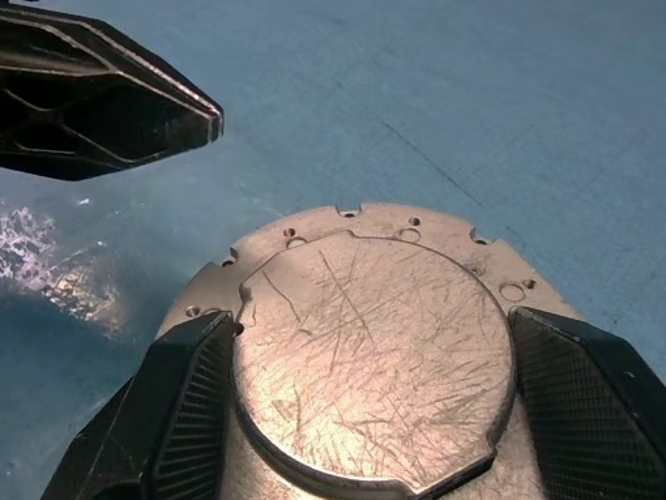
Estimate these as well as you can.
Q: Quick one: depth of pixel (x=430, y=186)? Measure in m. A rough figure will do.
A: About 0.20 metres.
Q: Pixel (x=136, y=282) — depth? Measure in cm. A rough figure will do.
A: Looks like 17 centimetres.
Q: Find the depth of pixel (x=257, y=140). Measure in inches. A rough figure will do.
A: Its depth is about 8 inches.
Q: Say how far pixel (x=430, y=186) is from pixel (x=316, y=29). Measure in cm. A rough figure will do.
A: I'd say 12 centimetres.
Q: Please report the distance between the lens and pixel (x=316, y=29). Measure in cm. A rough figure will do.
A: Somewhere near 26 centimetres.
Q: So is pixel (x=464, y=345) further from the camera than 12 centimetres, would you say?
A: no
